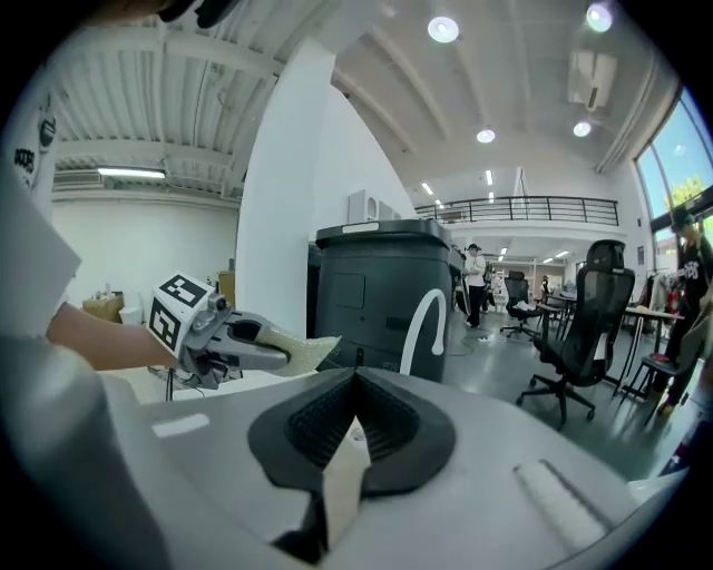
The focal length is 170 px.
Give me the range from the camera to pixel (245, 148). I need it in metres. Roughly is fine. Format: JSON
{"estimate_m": 1.4}
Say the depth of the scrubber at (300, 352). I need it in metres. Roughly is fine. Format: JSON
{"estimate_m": 0.2}
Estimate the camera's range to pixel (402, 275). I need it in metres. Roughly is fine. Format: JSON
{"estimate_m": 0.5}
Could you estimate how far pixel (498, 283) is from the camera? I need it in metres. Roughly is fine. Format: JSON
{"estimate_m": 4.0}
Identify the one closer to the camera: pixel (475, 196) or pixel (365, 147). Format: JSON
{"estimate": "pixel (365, 147)"}
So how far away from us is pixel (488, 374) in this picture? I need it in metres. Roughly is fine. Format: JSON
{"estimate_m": 1.3}
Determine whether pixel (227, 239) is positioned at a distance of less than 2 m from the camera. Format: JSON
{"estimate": false}
